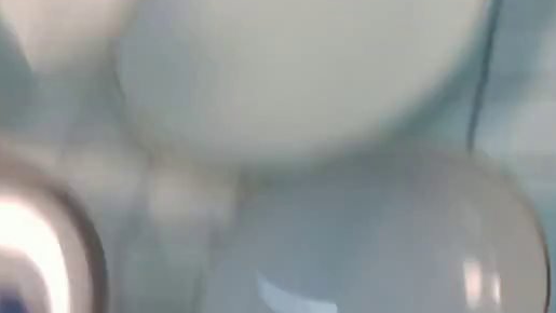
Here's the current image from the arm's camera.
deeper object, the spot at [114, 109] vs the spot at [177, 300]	the spot at [114, 109]
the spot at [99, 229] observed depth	43.9 cm
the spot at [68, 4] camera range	53.1 cm
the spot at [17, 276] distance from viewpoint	43.6 cm
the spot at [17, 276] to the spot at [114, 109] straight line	8.9 cm
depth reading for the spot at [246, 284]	39.0 cm
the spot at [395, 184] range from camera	38.7 cm
